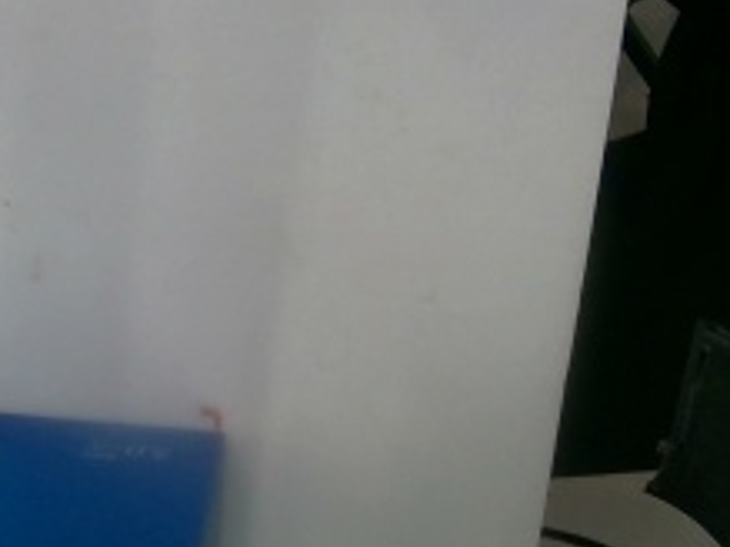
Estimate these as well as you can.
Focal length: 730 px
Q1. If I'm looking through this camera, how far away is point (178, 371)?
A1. 294 millimetres

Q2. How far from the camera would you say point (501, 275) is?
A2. 304 millimetres

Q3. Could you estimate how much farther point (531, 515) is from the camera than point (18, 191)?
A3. 48 millimetres

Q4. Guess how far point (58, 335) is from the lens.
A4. 286 millimetres

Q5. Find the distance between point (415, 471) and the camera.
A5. 313 millimetres

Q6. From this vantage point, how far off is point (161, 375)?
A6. 293 millimetres

